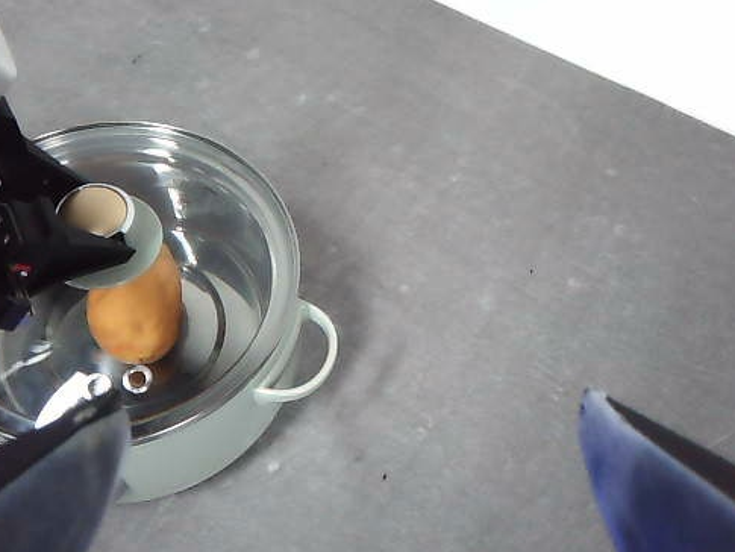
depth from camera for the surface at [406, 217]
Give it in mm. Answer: 654 mm.
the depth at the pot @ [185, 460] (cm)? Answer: 43.0 cm.
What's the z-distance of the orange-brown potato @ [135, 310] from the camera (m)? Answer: 0.452 m.
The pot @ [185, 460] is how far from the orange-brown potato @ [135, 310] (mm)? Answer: 104 mm.
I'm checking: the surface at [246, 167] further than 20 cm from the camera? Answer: Yes.
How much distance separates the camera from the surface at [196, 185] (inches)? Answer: 18.9 in.
